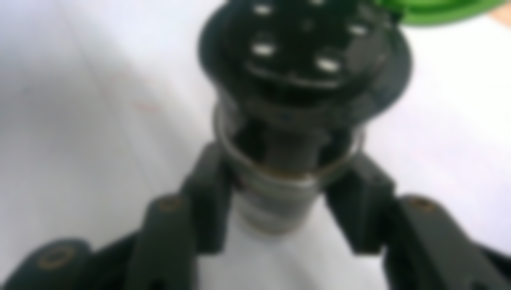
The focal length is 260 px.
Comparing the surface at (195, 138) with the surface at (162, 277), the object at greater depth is the surface at (195, 138).
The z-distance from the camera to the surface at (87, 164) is 149 millimetres.
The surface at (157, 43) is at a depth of 200 millimetres.
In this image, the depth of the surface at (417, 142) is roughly 159 millimetres.
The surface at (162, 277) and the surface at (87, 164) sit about 133 millimetres from each other.
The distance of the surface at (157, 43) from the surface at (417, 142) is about 194 millimetres.
